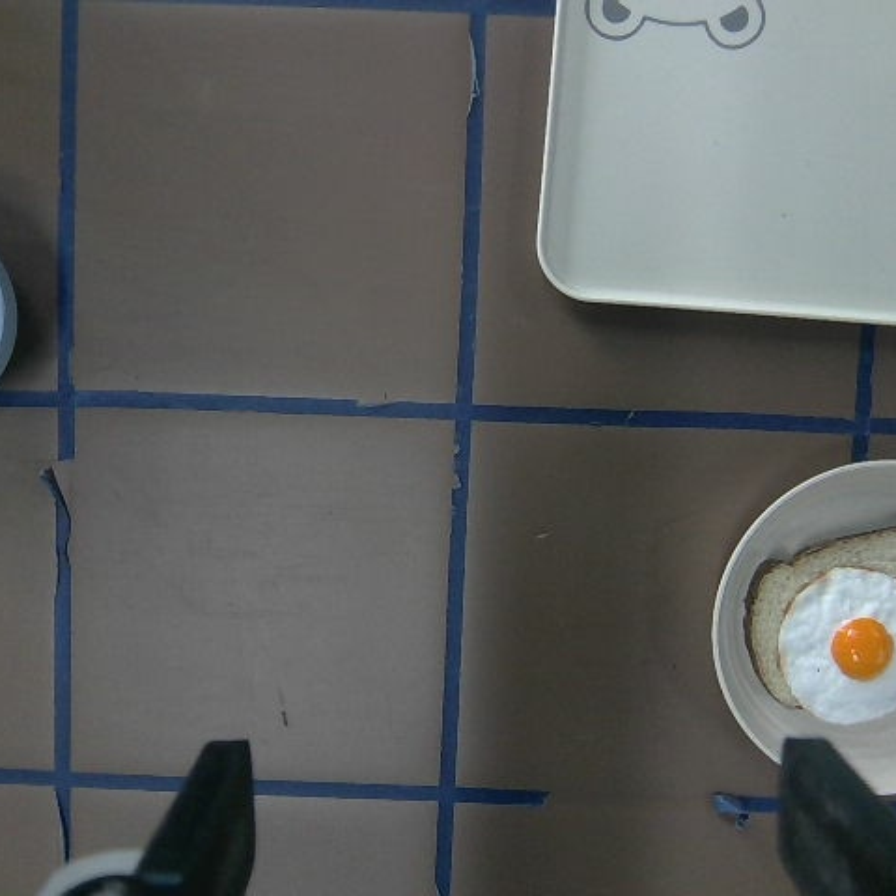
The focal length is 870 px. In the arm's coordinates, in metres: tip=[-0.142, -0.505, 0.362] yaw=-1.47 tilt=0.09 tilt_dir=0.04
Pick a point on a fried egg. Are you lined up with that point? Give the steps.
Fried egg: at (857, 633)
Going straight down, the gripper lands at: (464, 531)
Offset right in the picture ≈ 0.224 m
Offset up in the picture ≈ -0.060 m
Picture right, in the arm's axes = (cos(yaw), sin(yaw)) = (cos(-1.47), sin(-1.47)) = (0.101, -0.995)
Picture up, in the arm's axes = (-sin(yaw), cos(yaw)) = (0.995, 0.101)
Move = offset right · picture right + offset up · picture up = 0.224 · (0.101, -0.995) + (-0.060) · (0.995, 0.101) = (-0.037, -0.229) m
Target = tip + move = (-0.142, -0.505) + (-0.037, -0.229) = (-0.179, -0.734) m
Distance to move = √((-0.037)² + (-0.229)²) = 0.232 m
Lined up (within 0.02 m)? 0.232 ≥ 0.02, so no
